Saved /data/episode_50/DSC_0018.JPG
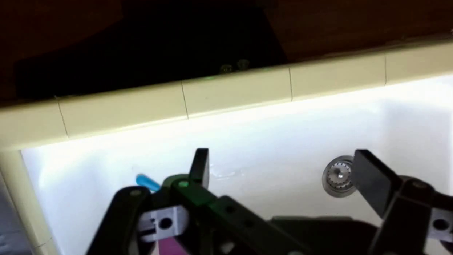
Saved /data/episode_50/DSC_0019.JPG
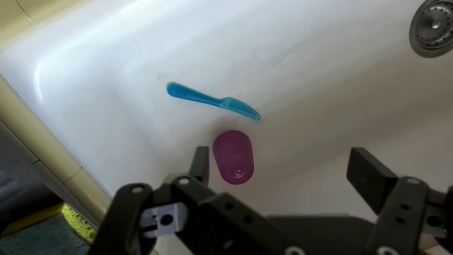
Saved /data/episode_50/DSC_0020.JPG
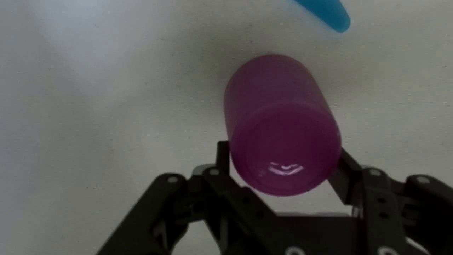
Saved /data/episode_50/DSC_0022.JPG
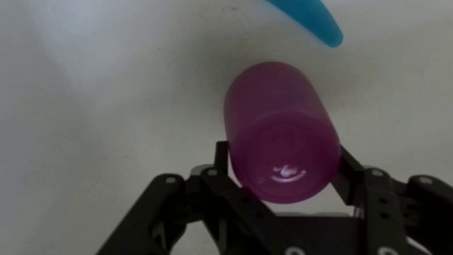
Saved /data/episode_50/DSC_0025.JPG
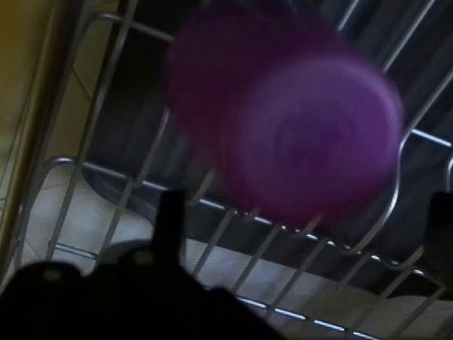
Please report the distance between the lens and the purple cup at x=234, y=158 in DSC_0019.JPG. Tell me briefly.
17.3 inches or so.
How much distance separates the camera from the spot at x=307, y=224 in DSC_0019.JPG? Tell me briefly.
Looks like 3.6 inches.
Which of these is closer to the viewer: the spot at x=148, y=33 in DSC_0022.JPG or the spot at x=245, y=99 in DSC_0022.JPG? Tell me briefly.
Looks like the spot at x=245, y=99 in DSC_0022.JPG.
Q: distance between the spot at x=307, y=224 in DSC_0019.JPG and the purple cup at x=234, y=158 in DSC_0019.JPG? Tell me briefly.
Straight line: 13.7 inches.
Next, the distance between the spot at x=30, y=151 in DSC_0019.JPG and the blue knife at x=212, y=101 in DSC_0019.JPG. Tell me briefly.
~10.7 inches
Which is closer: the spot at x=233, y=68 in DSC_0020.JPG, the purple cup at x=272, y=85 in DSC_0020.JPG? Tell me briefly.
The purple cup at x=272, y=85 in DSC_0020.JPG is closer.
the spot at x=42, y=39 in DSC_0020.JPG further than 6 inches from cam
yep
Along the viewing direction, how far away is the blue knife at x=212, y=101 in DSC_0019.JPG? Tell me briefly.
18.3 inches from the camera.
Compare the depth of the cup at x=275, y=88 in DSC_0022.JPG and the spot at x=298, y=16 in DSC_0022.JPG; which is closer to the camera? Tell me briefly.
Pretty sure it's the cup at x=275, y=88 in DSC_0022.JPG.
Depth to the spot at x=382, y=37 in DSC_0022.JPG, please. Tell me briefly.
That's 7.6 inches.
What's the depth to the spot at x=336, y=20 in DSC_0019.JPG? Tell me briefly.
17.0 inches.
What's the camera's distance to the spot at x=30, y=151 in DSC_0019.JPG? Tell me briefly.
Estimated at 11.1 inches.
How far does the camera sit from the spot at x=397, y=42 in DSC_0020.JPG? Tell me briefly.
7.6 inches.
